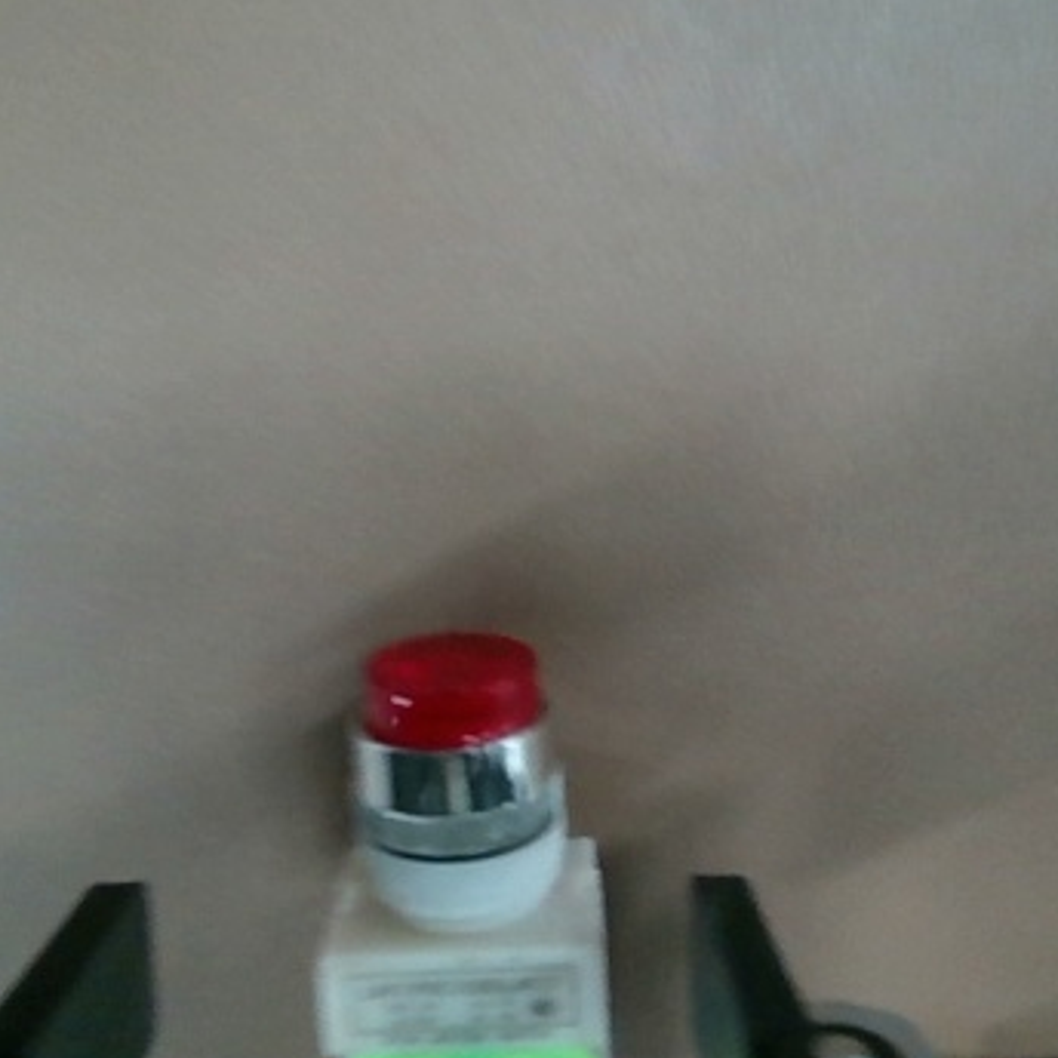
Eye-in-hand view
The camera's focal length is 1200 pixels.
(1) I want to know how far the red button at (444, 693) is from the camera. Report lengths in cm. Round it. Number only.
Solution: 15
(2) Does the width of the red button at (444, 693) exceed 4 cm? Return a boolean.
Solution: False
